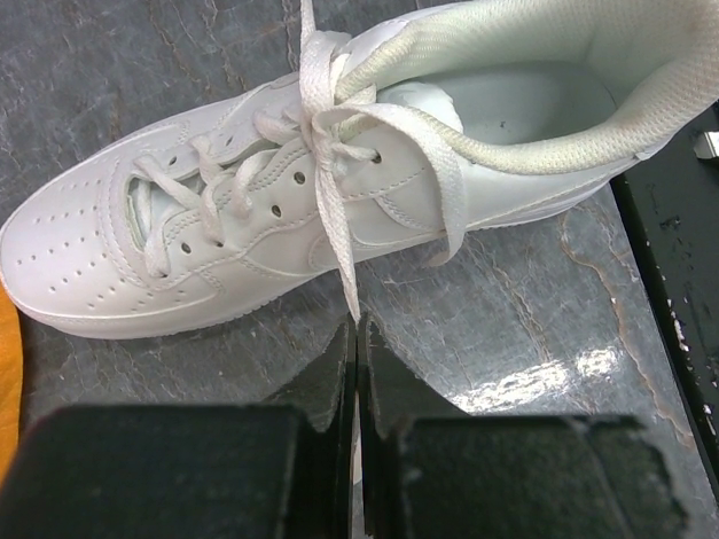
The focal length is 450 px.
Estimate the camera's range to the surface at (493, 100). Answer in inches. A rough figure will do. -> 8 inches
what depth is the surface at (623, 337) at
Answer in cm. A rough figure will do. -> 22 centimeters
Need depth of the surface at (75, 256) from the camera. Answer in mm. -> 174 millimeters
